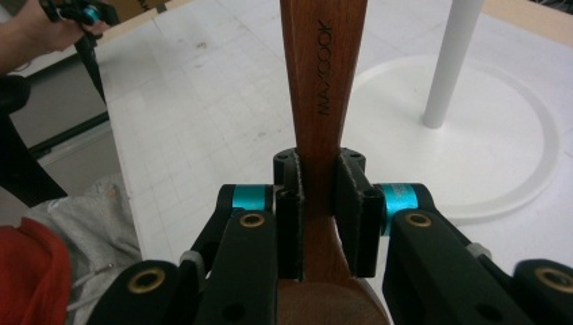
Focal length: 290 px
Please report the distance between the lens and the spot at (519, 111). About 0.274 m.
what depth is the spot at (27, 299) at About 0.313 m.
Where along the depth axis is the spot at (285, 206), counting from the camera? About 0.073 m.
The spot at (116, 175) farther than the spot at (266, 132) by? About 0.125 m.
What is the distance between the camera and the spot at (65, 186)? About 1.289 m.
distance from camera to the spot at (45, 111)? About 1.652 m.
